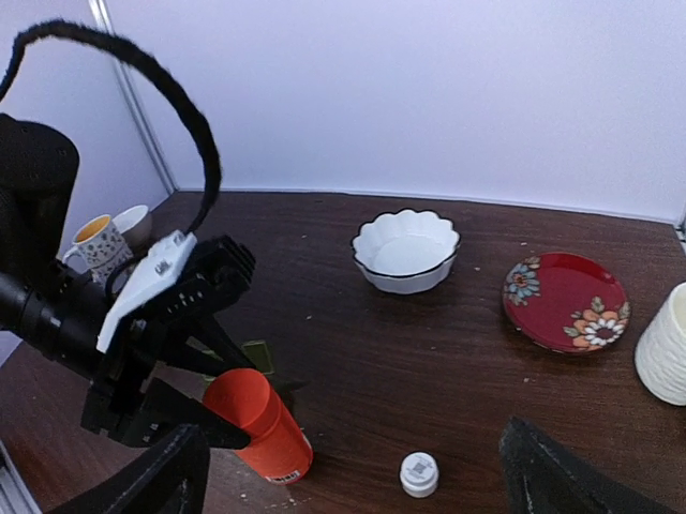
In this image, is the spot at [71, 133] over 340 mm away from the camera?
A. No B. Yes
B.
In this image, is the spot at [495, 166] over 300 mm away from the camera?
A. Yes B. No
A.
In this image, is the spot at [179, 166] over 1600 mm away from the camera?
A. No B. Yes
A.
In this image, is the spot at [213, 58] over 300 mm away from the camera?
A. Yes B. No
A.
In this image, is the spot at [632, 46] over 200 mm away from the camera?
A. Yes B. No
A.
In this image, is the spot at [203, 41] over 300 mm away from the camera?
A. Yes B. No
A.
